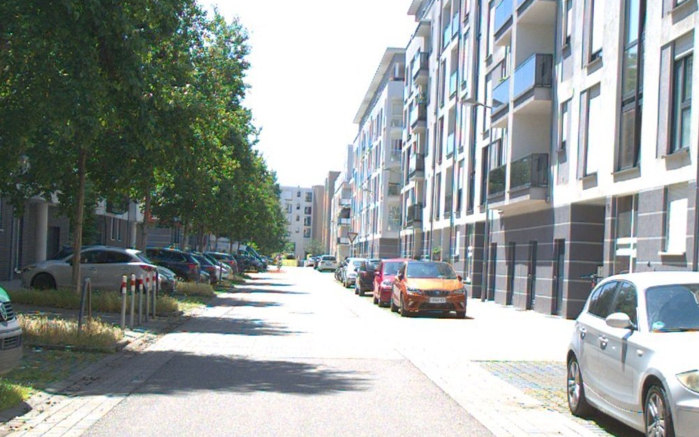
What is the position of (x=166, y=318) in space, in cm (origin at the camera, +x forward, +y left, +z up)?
(2511, 414, -216)

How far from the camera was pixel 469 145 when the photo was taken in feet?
163

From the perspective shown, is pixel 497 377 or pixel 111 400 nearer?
pixel 111 400

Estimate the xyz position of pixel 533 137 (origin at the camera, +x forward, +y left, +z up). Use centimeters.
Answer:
(3693, -602, 250)

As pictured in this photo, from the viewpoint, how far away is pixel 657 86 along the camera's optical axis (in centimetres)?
2406

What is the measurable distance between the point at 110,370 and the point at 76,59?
509 cm

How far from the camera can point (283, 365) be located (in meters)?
15.6

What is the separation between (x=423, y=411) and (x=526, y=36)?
90.0 feet

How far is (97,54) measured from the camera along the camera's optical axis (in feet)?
62.6

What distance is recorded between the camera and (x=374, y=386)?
42.9ft

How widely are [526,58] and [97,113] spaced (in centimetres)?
2209

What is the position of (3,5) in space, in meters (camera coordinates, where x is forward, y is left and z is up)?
(16.35, 5.12, 2.99)

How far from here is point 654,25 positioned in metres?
24.5

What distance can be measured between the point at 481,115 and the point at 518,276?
426 inches

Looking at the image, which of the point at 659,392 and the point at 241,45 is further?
the point at 241,45

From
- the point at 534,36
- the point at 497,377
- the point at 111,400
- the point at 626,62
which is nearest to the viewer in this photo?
the point at 111,400

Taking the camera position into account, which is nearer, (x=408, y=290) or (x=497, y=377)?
(x=497, y=377)

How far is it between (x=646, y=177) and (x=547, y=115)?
12.6m

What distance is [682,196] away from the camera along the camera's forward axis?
2257 centimetres

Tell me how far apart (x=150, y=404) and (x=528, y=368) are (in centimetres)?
658

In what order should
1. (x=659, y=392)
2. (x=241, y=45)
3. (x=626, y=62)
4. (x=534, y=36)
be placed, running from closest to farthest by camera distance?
(x=659, y=392) → (x=626, y=62) → (x=534, y=36) → (x=241, y=45)

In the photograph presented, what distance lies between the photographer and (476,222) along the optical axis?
4685cm

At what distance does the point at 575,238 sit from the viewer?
1219 inches
